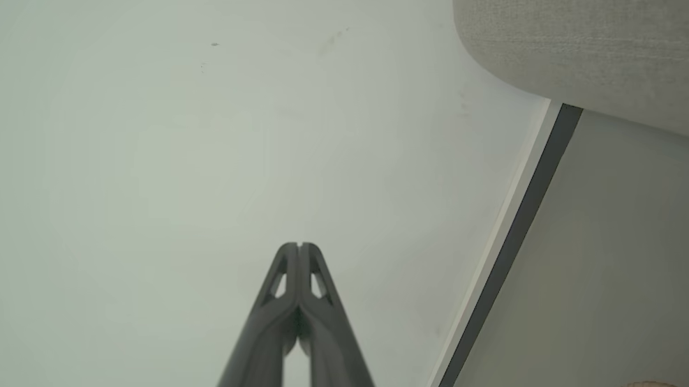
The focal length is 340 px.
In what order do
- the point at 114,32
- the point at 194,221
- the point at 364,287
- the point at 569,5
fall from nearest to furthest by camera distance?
the point at 569,5 → the point at 114,32 → the point at 194,221 → the point at 364,287

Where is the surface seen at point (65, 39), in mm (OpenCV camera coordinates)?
(-387, -217, 444)

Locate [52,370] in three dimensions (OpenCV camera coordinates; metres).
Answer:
(-0.659, 0.397, 0.644)

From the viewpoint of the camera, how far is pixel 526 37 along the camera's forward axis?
0.28 meters

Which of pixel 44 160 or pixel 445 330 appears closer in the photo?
pixel 44 160

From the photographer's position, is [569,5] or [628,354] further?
[628,354]

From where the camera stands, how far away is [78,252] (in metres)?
0.56

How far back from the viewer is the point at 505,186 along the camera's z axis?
2.093 feet

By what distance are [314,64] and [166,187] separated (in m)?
0.31

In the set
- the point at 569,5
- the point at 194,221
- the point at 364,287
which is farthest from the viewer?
the point at 364,287

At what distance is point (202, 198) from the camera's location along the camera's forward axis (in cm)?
56.1

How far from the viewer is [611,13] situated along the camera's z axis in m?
0.20

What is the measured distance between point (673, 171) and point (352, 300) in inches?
20.33

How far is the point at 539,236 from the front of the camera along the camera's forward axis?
2.234ft

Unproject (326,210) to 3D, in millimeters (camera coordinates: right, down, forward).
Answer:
(-34, 30, 603)

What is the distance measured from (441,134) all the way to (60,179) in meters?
0.63

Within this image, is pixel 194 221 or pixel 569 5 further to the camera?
pixel 194 221

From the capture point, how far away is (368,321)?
71.1 cm

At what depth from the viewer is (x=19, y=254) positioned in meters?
0.54

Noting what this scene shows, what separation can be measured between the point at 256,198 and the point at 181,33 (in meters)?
0.26

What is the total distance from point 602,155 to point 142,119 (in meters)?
0.71

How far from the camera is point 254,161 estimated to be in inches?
21.72

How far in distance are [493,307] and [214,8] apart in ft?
2.57
